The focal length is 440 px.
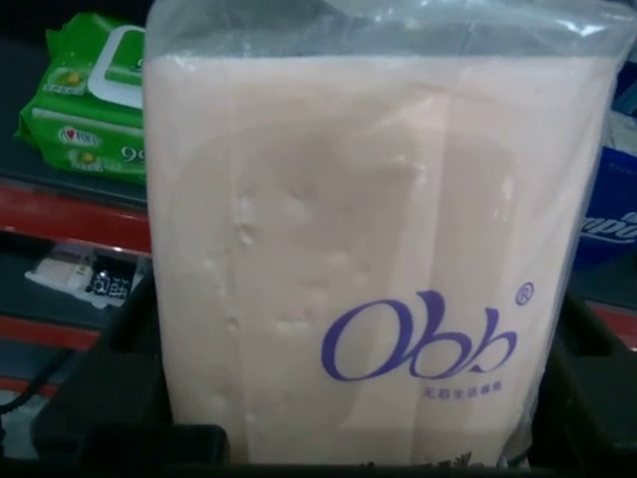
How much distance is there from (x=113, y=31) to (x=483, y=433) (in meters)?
0.353

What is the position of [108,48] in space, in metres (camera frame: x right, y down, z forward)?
(-0.151, -0.137, 0.304)

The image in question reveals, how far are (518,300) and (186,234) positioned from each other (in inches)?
2.00

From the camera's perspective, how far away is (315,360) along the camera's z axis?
0.221ft

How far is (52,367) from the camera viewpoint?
98.4cm

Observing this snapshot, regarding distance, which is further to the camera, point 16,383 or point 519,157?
point 16,383

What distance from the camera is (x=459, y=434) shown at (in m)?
0.075

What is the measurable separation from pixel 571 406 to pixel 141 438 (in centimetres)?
6.9

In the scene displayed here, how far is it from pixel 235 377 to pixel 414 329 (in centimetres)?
2.9

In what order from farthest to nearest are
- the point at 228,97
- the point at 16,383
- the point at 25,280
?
1. the point at 16,383
2. the point at 25,280
3. the point at 228,97

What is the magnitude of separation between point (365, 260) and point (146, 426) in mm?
42

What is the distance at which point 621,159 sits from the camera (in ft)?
0.940

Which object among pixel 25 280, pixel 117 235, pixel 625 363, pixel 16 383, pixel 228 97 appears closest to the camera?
pixel 228 97

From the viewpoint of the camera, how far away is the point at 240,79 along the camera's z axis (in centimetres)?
5.4

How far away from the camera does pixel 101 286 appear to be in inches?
25.94

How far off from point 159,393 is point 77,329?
70.8 centimetres

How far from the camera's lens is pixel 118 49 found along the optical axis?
1.001 ft

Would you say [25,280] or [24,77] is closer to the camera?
[24,77]

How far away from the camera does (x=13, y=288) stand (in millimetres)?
670

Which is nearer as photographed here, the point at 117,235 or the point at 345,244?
the point at 345,244

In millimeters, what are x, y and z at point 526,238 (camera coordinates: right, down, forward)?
(30, 0, 63)

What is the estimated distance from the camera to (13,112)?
342 mm

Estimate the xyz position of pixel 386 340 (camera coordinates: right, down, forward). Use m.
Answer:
(0.010, 0.016, 0.067)
